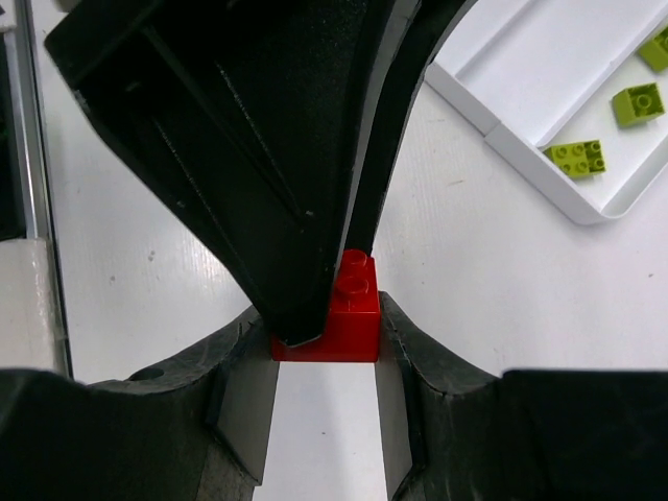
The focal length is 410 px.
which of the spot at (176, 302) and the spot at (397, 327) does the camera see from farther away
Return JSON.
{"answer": "spot at (176, 302)"}
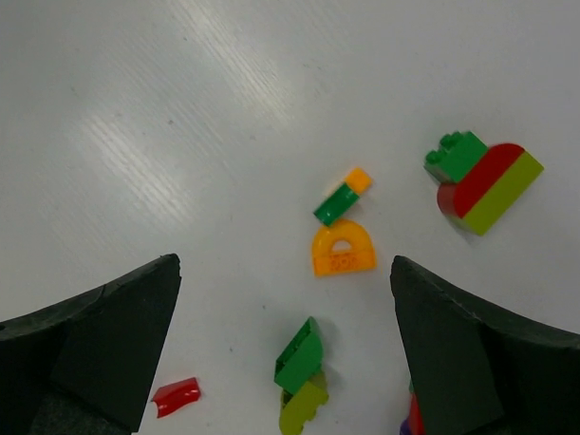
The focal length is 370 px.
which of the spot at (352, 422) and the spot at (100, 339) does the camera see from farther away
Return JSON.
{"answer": "spot at (352, 422)"}
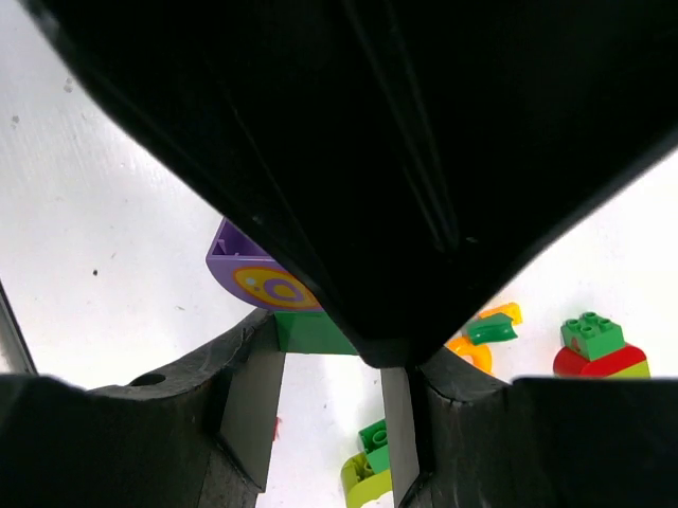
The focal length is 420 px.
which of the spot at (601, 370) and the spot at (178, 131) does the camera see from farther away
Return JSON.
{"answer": "spot at (601, 370)"}
